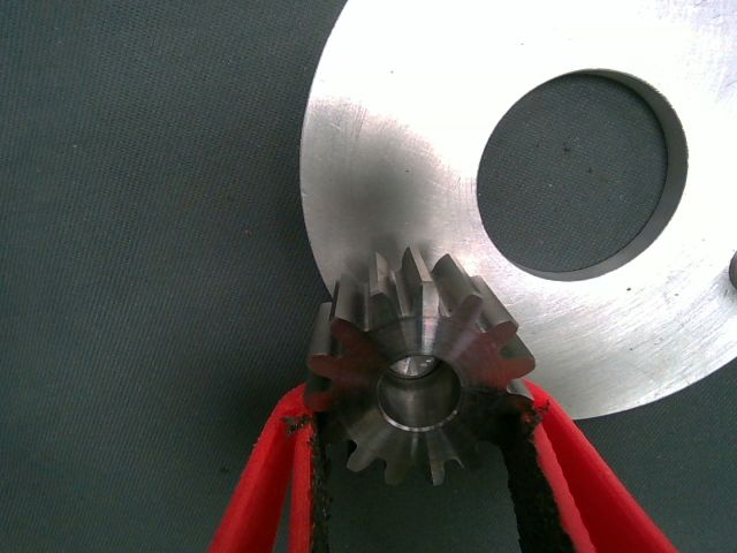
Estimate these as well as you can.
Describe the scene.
A gripper with red and black fingers holds a metal gear with a hole through its center. Beyond it, a shiny silver disc with a large round opening lies on a dark textured surface.

Quick one: depth of point (x=708, y=459)?
139 mm

Is the shiny silver disc at (x=439, y=150) in front of the planetary gear at (x=417, y=386), as seen from the camera? (Y/N)
N

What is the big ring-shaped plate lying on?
The plate is lying on a dark, fabric-like surface.

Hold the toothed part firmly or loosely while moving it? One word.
Firmly

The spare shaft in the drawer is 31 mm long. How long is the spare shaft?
31 mm

